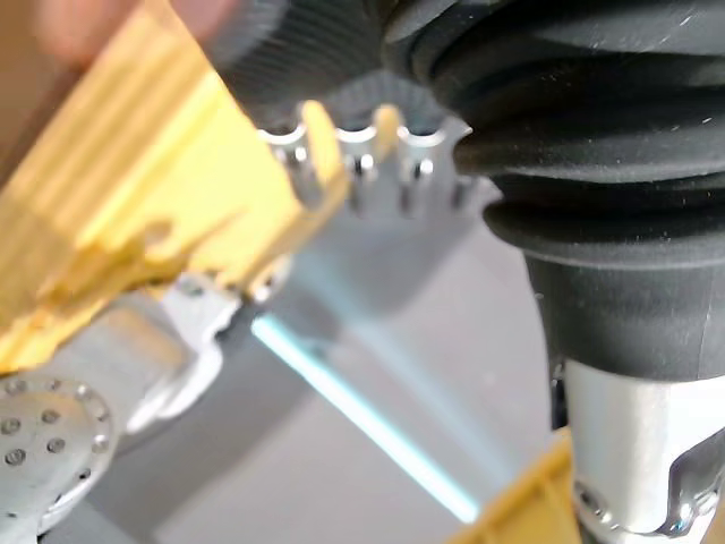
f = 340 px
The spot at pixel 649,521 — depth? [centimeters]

roughly 8.9 centimeters

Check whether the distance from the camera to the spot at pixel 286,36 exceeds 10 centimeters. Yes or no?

no

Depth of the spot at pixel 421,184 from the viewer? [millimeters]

roughly 185 millimeters

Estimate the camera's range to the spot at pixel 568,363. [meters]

roughly 0.080 meters

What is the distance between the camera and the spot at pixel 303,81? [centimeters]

roughly 8.6 centimeters

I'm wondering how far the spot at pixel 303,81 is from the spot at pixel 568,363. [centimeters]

roughly 9.3 centimeters

